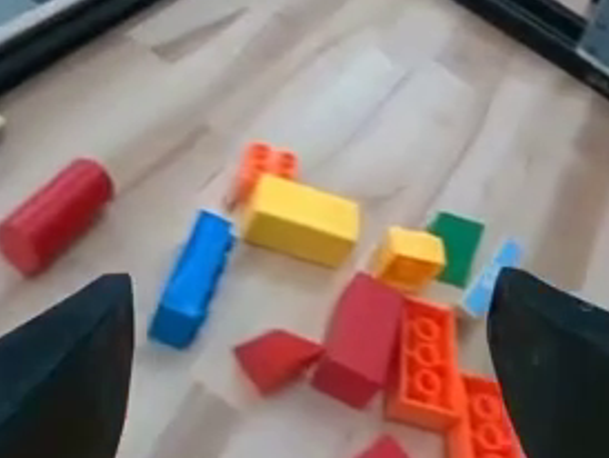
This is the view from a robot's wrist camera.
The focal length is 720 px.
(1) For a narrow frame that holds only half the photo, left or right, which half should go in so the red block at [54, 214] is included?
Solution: left
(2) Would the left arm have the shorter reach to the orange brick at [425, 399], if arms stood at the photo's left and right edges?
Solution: no
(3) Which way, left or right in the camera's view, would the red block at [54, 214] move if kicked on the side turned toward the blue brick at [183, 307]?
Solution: left
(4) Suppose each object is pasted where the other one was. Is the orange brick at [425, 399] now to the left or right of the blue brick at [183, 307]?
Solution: left
